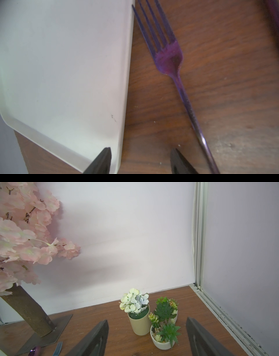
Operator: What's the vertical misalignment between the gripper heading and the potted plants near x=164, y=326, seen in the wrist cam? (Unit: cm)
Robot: I'd say 18 centimetres down.
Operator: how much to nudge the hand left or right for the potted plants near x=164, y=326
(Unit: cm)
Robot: Looks like 6 centimetres to the right.
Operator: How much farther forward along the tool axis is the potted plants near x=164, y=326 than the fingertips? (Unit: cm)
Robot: Looks like 13 centimetres.
